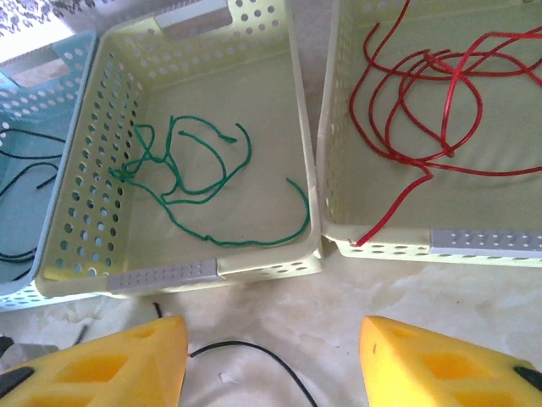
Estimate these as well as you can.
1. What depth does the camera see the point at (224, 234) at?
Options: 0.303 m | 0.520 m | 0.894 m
0.303 m
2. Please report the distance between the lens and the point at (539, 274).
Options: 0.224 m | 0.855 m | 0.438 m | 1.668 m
0.224 m
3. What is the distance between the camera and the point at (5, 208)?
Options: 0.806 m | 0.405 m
0.405 m
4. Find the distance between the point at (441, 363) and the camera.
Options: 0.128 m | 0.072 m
0.072 m
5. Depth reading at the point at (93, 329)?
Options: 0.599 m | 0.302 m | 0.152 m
0.302 m
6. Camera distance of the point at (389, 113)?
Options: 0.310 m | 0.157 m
0.310 m
